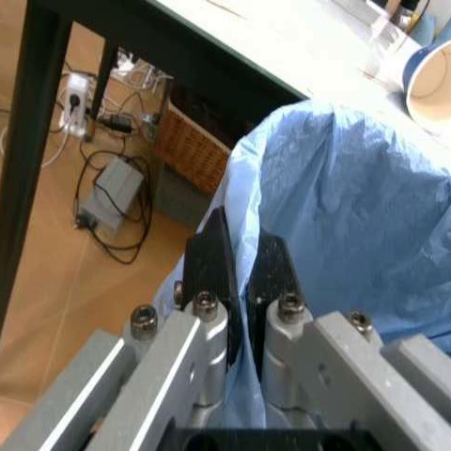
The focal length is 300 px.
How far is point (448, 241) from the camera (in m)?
0.20
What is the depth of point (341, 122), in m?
0.17
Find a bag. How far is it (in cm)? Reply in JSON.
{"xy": [359, 215], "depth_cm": 20.7}
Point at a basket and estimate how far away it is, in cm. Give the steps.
Location: (188, 151)
Endpoints: (173, 170), (205, 130)
Apparent size = √((205 - 173)² + (170 - 130)²) = 51 px
True size ≈ 17.9 cm
Distance = focal length · true size / apparent size = 300 · 17.9 / 51 = 105.3 cm
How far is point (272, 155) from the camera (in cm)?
15.8
